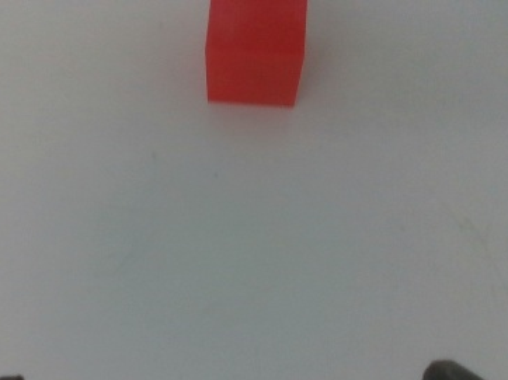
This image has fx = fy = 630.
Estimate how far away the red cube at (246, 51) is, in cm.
32.1
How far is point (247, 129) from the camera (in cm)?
36.6
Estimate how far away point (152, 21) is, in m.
0.39
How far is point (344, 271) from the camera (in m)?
0.34
